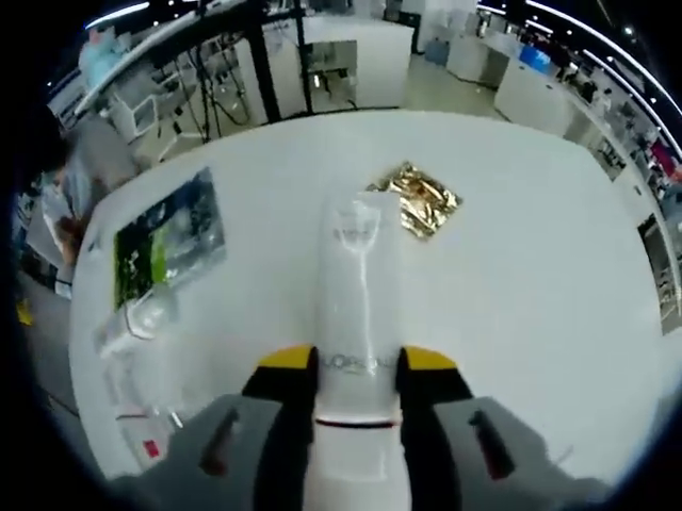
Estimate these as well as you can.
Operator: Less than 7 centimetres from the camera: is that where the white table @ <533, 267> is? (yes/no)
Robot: no
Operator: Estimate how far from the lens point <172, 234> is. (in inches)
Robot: 6.0 inches
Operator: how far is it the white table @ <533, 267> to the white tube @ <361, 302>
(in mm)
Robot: 156 millimetres
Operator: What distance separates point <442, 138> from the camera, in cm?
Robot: 22.2 centimetres
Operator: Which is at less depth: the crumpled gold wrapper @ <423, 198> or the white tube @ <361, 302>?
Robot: the white tube
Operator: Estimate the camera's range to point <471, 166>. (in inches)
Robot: 8.0 inches
